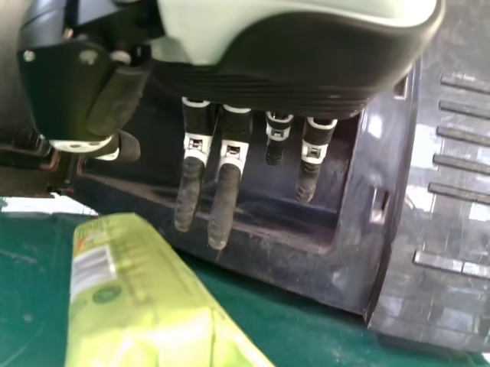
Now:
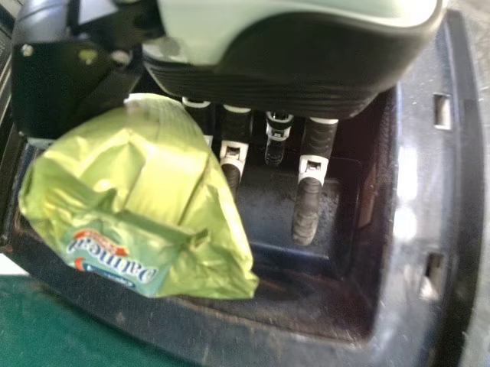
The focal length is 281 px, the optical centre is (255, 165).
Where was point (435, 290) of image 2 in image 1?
[383, 217]
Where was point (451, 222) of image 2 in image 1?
[396, 167]
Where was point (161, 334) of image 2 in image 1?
[189, 241]
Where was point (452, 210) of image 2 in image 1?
[398, 158]
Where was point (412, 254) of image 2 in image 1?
[364, 187]
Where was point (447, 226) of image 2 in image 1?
[393, 169]
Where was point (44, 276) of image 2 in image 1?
[102, 206]
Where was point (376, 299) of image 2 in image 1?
[337, 218]
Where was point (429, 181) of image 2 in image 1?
[382, 136]
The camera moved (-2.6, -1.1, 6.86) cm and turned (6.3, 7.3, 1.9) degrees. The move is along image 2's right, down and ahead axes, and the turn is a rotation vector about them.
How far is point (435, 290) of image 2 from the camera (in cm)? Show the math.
In image 1: (383, 217)
Lens distortion: too large to triangulate
Depth by eye ≈ 11.4 cm
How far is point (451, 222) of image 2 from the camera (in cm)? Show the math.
In image 1: (396, 167)
Lens distortion: too large to triangulate
Depth by eye ≈ 11.9 cm
